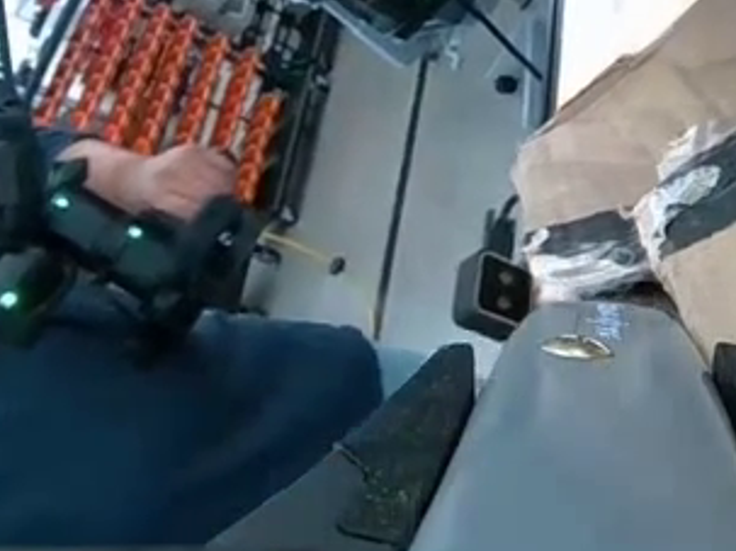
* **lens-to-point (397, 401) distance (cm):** 8.7
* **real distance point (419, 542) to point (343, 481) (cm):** 1.0
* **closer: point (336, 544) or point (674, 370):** point (336, 544)
